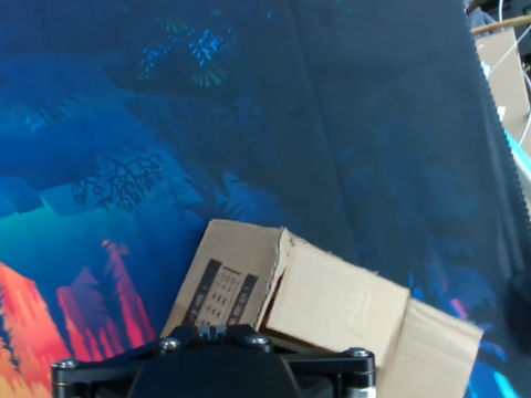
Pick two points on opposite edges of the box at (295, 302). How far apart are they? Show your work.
Real span ≈ 22.1 cm
Opposite edges: (190, 272), (476, 354)
Apparent span = √((476 − 190)² + (354 − 272)²) = 298 px
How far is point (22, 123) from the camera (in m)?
0.39
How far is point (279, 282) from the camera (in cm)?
32.0
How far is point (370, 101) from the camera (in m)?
0.51
